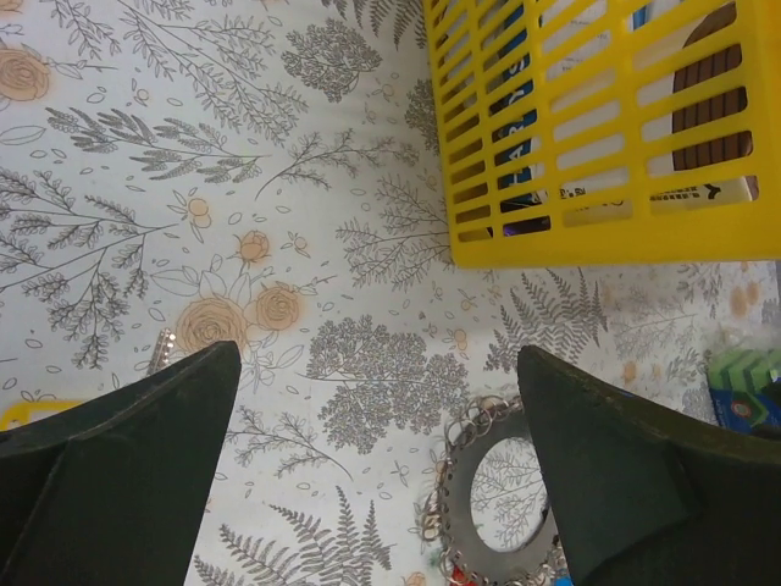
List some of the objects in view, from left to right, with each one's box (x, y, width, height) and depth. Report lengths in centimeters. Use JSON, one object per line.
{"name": "small metal chain", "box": [420, 396, 147, 190], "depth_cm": 36.4}
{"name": "yellow plastic object", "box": [423, 0, 358, 267], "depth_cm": 25.1}
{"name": "gray oval ring", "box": [441, 411, 117, 175], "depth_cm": 36.3}

